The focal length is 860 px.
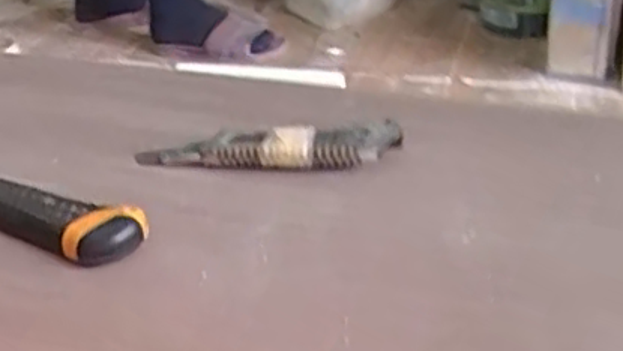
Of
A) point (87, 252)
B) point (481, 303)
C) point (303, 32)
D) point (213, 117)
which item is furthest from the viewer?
point (303, 32)

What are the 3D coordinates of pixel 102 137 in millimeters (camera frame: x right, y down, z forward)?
(-140, -26, 582)

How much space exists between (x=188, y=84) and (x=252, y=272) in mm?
253

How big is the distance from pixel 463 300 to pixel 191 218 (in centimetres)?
16.8

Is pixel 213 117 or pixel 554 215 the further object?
pixel 213 117

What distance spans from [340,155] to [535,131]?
139mm

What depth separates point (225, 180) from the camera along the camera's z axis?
52.0cm

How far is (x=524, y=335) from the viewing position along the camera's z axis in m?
0.38

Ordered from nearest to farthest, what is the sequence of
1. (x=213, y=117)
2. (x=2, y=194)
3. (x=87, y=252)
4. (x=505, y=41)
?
(x=87, y=252)
(x=2, y=194)
(x=213, y=117)
(x=505, y=41)

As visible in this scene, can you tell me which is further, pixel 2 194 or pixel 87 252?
pixel 2 194

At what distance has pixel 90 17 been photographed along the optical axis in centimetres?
172.4

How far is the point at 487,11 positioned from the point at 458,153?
3.671 ft

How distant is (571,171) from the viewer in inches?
19.86

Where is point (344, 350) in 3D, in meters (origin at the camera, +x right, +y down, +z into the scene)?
(0.015, 0.079, 0.386)

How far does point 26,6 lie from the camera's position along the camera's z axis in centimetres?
190.5

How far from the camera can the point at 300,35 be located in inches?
67.73

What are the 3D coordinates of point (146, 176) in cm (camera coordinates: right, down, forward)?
(-10.2, 0.0, 53.4)

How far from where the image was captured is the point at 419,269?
0.43m

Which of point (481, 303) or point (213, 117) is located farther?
point (213, 117)

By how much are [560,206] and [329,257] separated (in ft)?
0.43

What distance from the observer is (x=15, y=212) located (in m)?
0.48

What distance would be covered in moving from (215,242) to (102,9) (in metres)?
1.36

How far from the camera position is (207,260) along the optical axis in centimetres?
45.5
